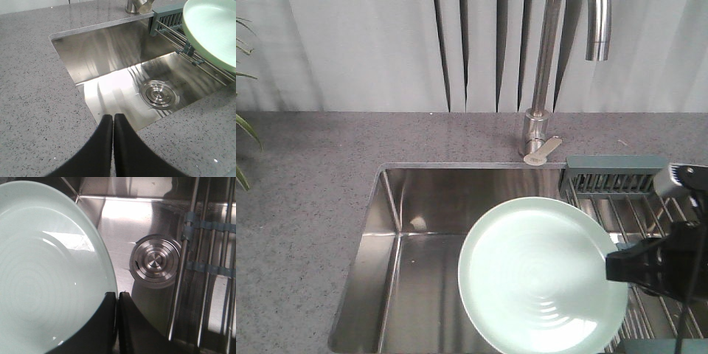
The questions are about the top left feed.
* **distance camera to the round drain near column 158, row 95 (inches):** 24.9
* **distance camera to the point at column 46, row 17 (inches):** 22.2
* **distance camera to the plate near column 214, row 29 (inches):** 13.9
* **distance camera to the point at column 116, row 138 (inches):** 3.7
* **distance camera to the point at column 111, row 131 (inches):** 3.7
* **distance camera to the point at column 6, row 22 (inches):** 20.9
